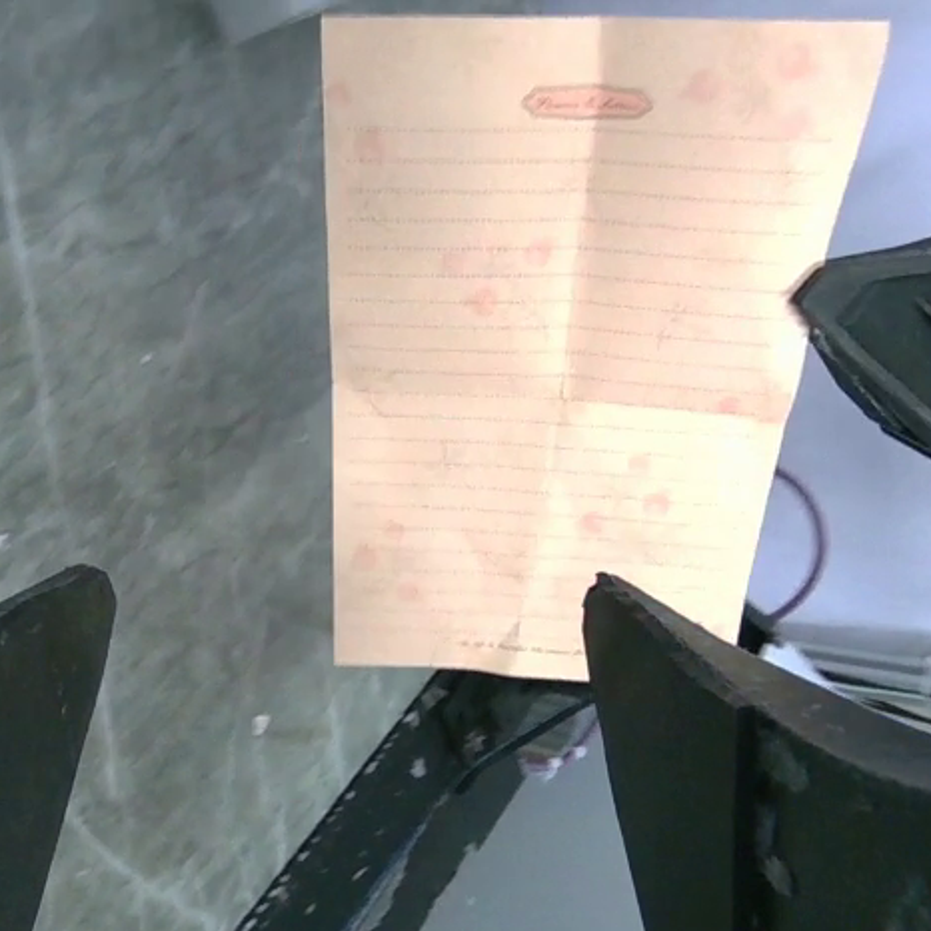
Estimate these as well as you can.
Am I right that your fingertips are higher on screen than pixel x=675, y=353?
no

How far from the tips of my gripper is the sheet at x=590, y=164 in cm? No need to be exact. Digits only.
15

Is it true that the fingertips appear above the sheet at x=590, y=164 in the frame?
no

